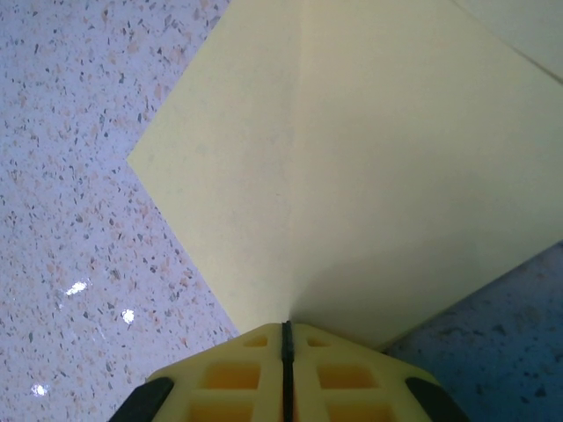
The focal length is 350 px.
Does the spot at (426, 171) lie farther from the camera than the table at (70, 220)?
No.
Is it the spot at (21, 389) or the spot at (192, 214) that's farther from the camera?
The spot at (21, 389).
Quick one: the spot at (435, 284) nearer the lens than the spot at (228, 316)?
Yes.
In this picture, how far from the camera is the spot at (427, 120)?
75 mm.
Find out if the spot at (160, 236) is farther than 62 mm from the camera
Yes.
